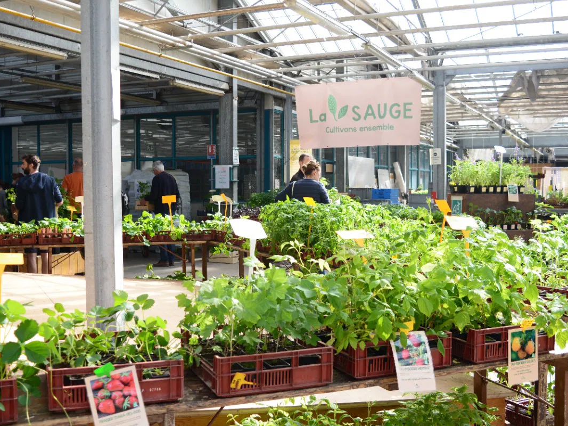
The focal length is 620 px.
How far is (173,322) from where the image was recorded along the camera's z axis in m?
3.30

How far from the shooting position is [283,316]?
5.85ft

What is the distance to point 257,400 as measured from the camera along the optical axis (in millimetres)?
1816

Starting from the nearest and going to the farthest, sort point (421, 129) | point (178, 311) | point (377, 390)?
point (377, 390) → point (178, 311) → point (421, 129)

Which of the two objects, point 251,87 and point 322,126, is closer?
point 322,126

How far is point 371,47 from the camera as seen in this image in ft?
24.7

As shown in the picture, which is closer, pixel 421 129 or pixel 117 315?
pixel 117 315

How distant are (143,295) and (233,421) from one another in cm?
105

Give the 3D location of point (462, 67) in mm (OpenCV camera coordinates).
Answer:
(2980, -2433, 10307)

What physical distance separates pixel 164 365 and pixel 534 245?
72.5 inches

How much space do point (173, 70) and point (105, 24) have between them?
8.36 meters

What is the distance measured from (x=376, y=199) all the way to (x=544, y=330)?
10.8 metres

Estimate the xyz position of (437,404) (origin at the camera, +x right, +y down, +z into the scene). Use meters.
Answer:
(0.60, 0.75, 2.42)

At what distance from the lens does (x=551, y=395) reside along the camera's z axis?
11.6 ft

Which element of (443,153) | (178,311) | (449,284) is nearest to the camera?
(449,284)

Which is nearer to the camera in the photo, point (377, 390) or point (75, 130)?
point (377, 390)

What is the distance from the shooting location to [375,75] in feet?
43.3

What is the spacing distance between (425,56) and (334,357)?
8401mm

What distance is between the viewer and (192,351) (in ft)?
6.32

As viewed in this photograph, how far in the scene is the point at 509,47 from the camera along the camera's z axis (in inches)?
372

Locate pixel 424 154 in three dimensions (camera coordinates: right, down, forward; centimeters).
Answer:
(563, -234, 2480)

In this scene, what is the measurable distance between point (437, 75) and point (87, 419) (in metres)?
10.1

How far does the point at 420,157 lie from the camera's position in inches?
950
